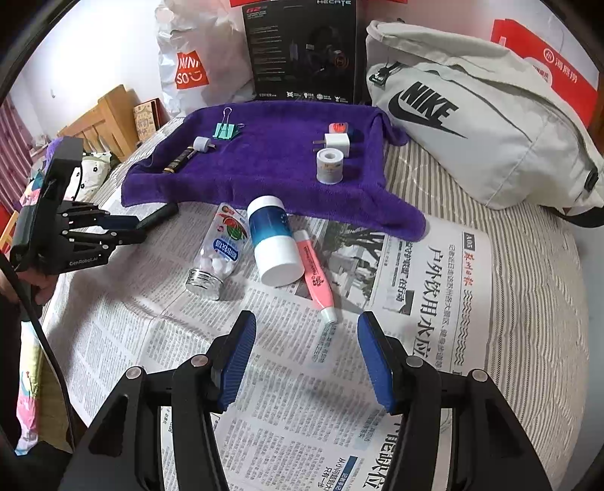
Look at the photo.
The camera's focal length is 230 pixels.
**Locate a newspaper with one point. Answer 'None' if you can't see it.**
column 302, row 378

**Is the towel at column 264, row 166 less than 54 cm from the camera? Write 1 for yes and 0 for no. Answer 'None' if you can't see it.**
1

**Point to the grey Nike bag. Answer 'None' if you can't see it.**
column 472, row 132

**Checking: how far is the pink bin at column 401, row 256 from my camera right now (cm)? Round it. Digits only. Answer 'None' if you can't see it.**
None

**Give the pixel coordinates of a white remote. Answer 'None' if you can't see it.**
None

